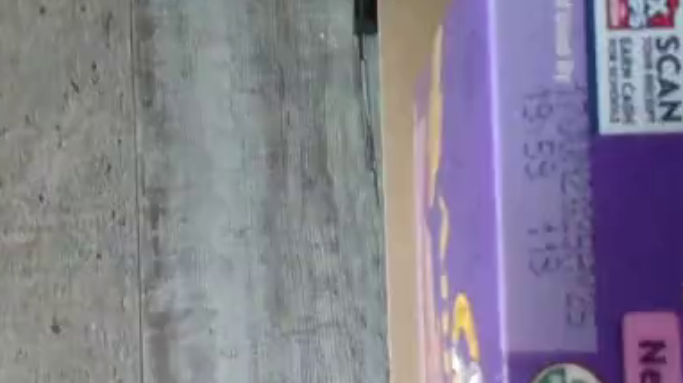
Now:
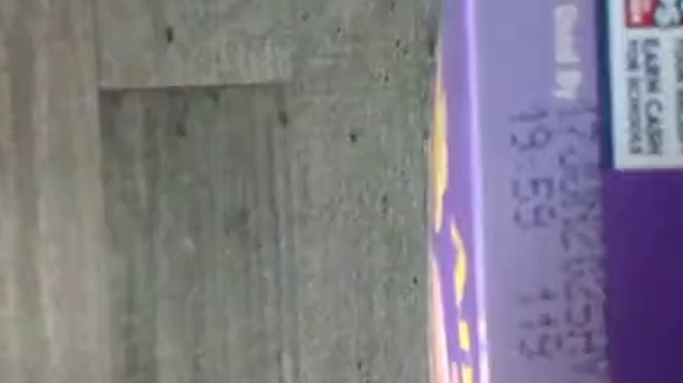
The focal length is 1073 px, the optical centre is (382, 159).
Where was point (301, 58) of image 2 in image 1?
out of view
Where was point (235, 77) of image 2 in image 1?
out of view
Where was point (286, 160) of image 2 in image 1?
out of view
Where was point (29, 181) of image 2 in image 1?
out of view
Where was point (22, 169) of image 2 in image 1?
out of view
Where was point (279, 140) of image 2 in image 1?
out of view
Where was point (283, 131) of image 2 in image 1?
out of view
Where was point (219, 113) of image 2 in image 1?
out of view
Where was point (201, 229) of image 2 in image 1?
out of view
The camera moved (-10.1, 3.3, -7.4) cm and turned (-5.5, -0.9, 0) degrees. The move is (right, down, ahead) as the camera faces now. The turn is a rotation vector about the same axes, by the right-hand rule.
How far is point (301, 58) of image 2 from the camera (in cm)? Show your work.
In image 1: out of view, so can't triangulate
Estimated depth: about 47.7 cm
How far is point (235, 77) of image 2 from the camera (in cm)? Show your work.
In image 1: out of view, so can't triangulate
Estimated depth: about 47.6 cm
